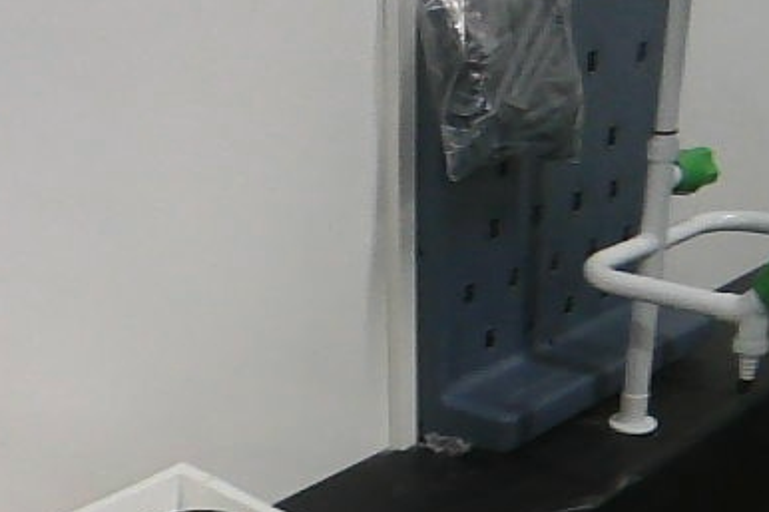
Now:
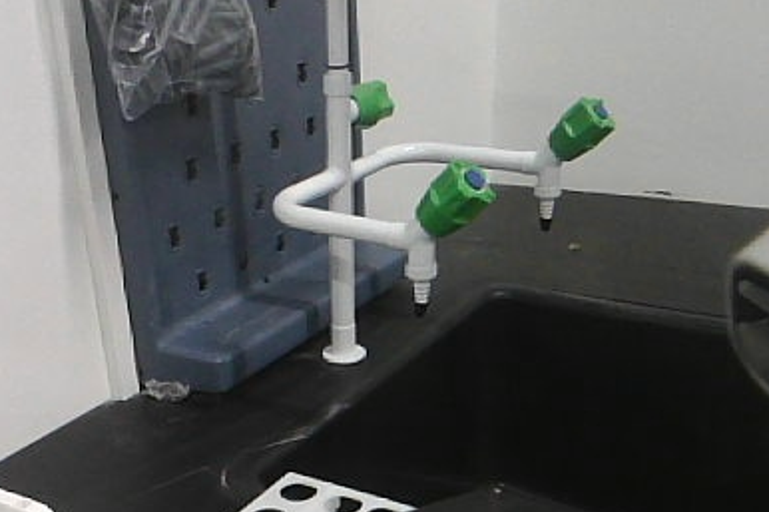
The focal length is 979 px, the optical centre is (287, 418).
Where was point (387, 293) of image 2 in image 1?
[678, 363]
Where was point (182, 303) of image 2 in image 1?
[469, 359]
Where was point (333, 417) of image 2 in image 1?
[624, 488]
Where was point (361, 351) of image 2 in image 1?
[652, 422]
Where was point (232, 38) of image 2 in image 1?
[558, 103]
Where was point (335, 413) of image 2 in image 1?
[626, 484]
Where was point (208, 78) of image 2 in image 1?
[530, 141]
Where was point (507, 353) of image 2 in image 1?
out of view
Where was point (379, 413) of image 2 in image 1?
[670, 489]
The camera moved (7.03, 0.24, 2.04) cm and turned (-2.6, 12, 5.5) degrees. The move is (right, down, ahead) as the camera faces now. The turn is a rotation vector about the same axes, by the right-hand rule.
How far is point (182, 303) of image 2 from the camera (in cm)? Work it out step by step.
Same point in image 1: (469, 359)
Lens distortion: small
With the camera's turn undone = (469, 359) rotated by (2.6, -12, -5.5) degrees = (254, 308)
Disparity in x = 254 - 182 = 72 px
Pixels from centre = 254 - 287 = -33 px
Depth = (focal length · move right - pixels from centre · move ahead) / disparity = (979 · 7.03 - (-33) · 2.04) / 72 = (6882.37 - (-67.32)) / 72 = 6949.69 / 72 = 96.5 cm
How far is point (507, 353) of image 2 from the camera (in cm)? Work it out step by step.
Same point in image 1: out of view, so can't triangulate
Depth ≈ 111.9 cm
